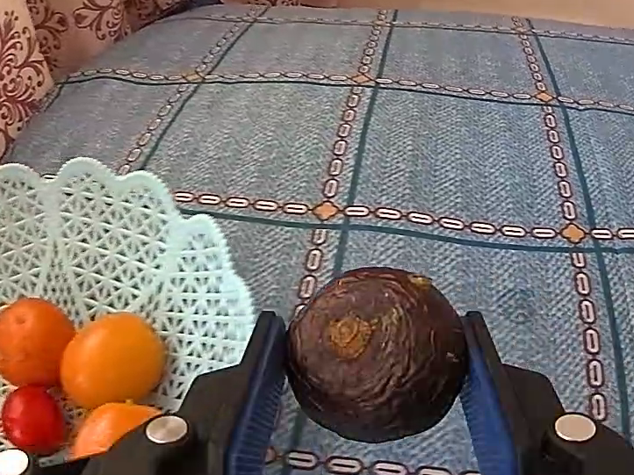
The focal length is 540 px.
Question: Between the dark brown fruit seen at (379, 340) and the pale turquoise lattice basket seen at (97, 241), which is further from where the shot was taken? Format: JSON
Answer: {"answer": "pale turquoise lattice basket"}

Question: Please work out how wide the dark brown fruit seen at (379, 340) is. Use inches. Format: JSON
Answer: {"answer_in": 1.5}

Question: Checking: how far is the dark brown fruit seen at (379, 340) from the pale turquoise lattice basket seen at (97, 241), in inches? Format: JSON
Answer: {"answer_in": 6.8}

